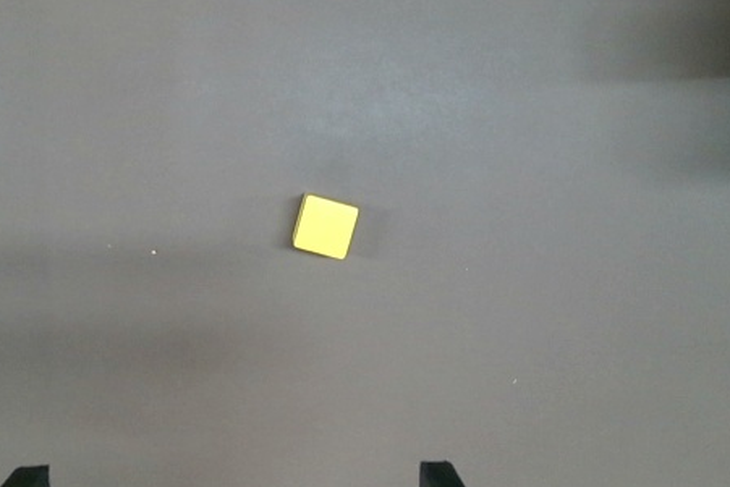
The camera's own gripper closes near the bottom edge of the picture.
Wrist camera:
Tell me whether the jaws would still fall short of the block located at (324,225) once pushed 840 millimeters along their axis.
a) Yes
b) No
b
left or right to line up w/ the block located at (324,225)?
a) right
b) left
a
